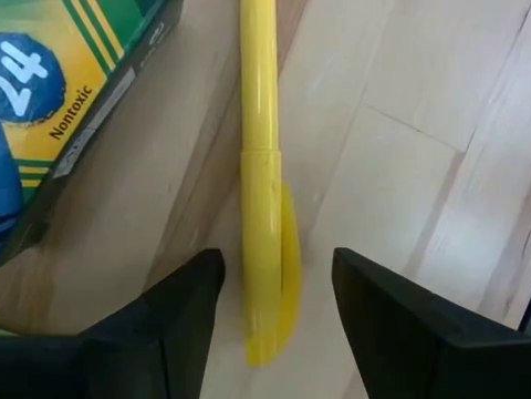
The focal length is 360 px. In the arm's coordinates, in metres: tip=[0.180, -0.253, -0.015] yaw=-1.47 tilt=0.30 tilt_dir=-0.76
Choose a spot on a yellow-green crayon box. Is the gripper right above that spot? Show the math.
Yellow-green crayon box: pixel (10, 72)
Spot straight below the gripper: (272, 265)
Error right in the image: about -0.059 m
Error up in the image: about 0.050 m
Image right, in the arm's axes = (cos(yaw), sin(yaw)) = (cos(-1.47), sin(-1.47)) = (0.101, -0.995)
Image up, in the arm's axes = (-sin(yaw), cos(yaw)) = (0.995, 0.101)
Move = error right * image right + error up * image up = -0.059 * (0.101, -0.995) + 0.050 * (0.995, 0.101) = (0.044, 0.064) m
Goal = tip + move = (0.180, -0.253) + (0.044, 0.064) = (0.224, -0.189) m
Length of the move = sqrt(0.044^2 + 0.064^2) = 0.078 m
Lined up (within 0.02 m)? 0.078 >= 0.02, so no
